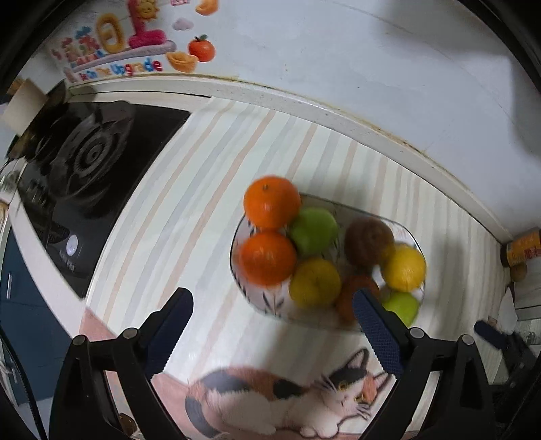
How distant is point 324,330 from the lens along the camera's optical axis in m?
0.243

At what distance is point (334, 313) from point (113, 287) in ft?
1.046

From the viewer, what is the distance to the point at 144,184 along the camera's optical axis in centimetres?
29.1

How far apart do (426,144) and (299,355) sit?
1.285 ft

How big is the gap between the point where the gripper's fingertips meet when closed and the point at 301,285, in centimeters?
8.3

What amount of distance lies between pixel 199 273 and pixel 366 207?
26.1cm

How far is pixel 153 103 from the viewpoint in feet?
1.156

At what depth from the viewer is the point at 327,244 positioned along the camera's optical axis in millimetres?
227

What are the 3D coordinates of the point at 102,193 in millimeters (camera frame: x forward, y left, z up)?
(277, 304, 65)

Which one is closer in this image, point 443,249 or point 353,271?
point 353,271

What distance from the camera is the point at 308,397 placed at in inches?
8.34

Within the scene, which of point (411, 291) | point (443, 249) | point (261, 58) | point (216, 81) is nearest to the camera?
point (411, 291)

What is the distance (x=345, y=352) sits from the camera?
0.765 ft

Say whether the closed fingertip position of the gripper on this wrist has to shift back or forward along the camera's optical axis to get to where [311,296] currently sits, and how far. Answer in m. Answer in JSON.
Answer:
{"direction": "forward", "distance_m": 0.068}

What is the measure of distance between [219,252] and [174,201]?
0.106 metres

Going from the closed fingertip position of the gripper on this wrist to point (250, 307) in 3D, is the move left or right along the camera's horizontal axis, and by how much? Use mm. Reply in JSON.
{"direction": "left", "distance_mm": 27}

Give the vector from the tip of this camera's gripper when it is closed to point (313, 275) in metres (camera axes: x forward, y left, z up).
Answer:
(0.074, -0.042, -0.011)

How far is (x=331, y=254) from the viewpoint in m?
0.265

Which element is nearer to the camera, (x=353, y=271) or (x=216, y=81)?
(x=353, y=271)

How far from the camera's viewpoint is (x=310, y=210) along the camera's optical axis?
0.764 ft

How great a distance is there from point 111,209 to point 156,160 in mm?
114

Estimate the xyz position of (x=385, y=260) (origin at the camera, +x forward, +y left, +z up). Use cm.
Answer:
(22.3, -13.7, -3.7)

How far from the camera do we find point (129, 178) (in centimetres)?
29.0

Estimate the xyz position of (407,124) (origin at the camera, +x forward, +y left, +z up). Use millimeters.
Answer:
(255, -222, 174)

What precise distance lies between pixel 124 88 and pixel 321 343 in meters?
0.739

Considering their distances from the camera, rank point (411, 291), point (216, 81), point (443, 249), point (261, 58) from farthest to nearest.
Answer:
1. point (216, 81)
2. point (443, 249)
3. point (261, 58)
4. point (411, 291)

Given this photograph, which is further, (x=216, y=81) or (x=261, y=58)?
(x=216, y=81)
